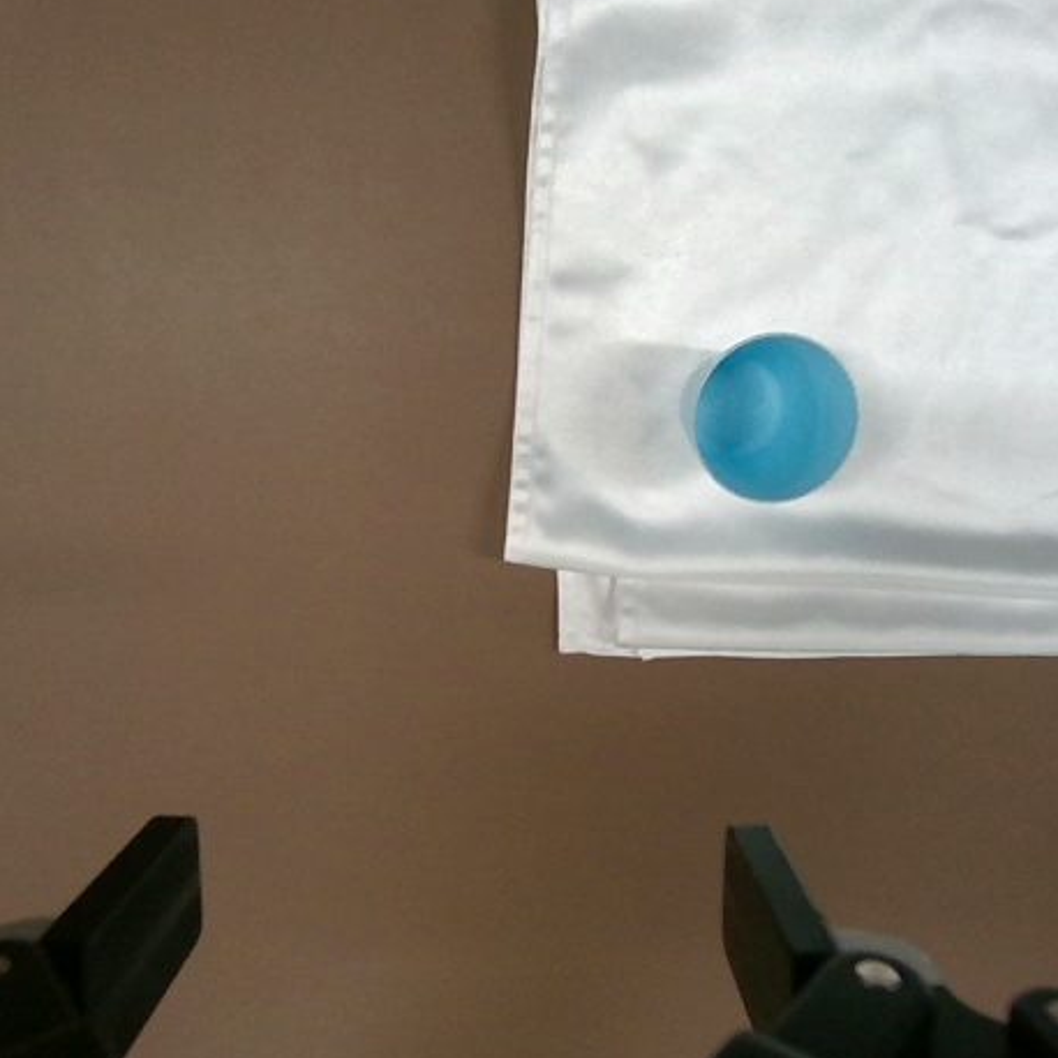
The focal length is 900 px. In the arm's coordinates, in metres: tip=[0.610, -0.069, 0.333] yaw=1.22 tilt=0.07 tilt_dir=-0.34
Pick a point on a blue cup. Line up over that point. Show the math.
Blue cup: at (777, 403)
Spot straight below the gripper: (500, 548)
Gap right in the image ≈ 0.150 m
Gap up in the image ≈ 0.074 m
Image right, in the arm's axes = (cos(yaw), sin(yaw)) = (cos(1.22), sin(1.22)) = (0.344, 0.939)
Image up, in the arm's axes = (-sin(yaw), cos(yaw)) = (-0.939, 0.344)
Move = gap right * image right + gap up * image up = 0.150 * (0.344, 0.939) + 0.074 * (-0.939, 0.344) = (-0.018, 0.166) m
New position = tip + move = (0.610, -0.069) + (-0.018, 0.166) = (0.592, 0.097) m
Length of the move = sqrt((-0.018)^2 + 0.166^2) = 0.167 m
Lined up already (within 0.02 m)? 0.167 >= 0.02, so no
